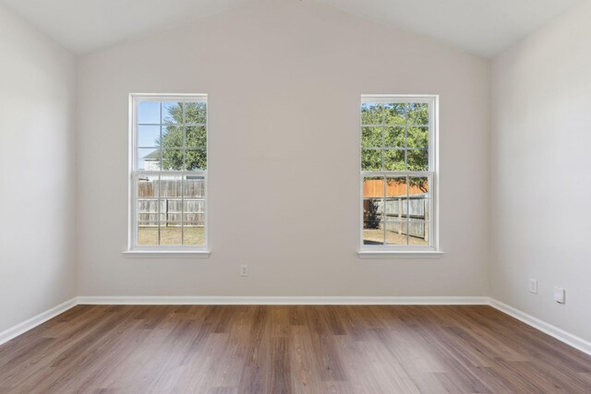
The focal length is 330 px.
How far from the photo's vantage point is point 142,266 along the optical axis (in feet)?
12.0

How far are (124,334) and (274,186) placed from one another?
1.95m

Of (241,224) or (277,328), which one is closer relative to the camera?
(277,328)

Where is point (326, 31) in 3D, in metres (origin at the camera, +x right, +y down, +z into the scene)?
(0.34, -1.83, 3.68)

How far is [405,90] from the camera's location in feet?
12.1

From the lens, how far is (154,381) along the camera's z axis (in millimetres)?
2066

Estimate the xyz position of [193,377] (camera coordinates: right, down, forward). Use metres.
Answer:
(-0.64, 1.14, 2.10)

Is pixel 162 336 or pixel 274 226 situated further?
pixel 274 226

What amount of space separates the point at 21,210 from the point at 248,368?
2.39m

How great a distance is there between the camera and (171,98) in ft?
12.4

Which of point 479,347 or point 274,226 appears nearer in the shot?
point 479,347

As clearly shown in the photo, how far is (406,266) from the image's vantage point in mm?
3688

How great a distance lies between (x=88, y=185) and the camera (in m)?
3.64

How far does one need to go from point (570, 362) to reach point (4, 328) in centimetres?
429

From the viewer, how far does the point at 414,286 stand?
3676 millimetres

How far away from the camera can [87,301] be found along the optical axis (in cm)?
364

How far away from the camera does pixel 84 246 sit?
3.64 meters

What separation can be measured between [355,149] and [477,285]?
2021 mm

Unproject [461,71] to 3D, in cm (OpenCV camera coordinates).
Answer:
(184, -140, 370)

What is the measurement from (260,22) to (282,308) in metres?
3.11

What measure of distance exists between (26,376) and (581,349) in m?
3.92
